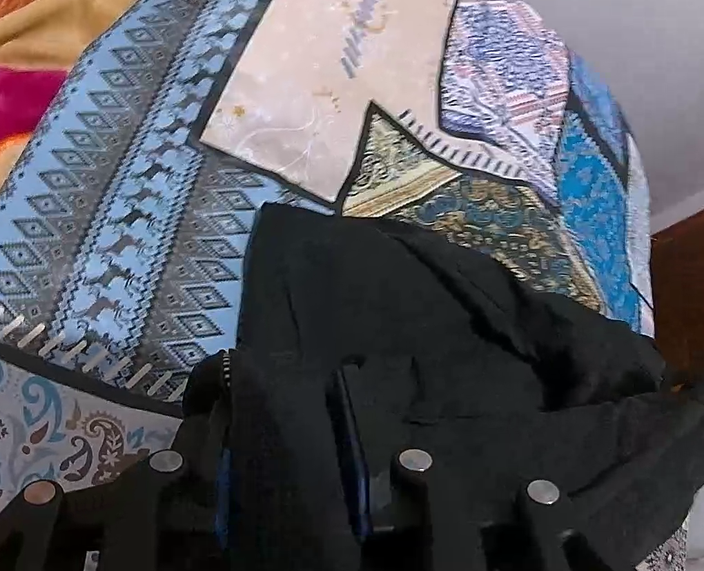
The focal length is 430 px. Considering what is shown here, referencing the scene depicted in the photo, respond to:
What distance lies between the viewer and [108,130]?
0.595 feet

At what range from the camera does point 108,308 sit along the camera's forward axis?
0.161m

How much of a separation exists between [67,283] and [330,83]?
0.188m

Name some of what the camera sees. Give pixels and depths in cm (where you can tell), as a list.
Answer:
- black garment [436, 327]
- patterned blue patchwork blanket [167, 161]: 19.7 cm

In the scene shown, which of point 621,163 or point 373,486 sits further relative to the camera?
point 621,163

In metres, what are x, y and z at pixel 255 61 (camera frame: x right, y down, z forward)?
(-0.052, -0.128, 0.213)

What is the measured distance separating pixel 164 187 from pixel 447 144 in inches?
8.66

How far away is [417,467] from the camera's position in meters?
0.077

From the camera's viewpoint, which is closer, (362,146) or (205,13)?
(205,13)

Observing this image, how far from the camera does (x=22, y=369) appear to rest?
5.04 inches

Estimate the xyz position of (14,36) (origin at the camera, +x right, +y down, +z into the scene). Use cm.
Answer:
(-22.2, -17.1, 18.0)

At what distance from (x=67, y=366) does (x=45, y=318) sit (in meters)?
0.023

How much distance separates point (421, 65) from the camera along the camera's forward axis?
1.010ft

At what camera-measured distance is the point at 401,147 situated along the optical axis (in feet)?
0.920

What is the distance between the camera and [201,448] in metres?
0.080

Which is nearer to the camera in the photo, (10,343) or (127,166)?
(10,343)

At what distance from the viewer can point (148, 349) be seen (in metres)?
0.167

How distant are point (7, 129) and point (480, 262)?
0.275 meters
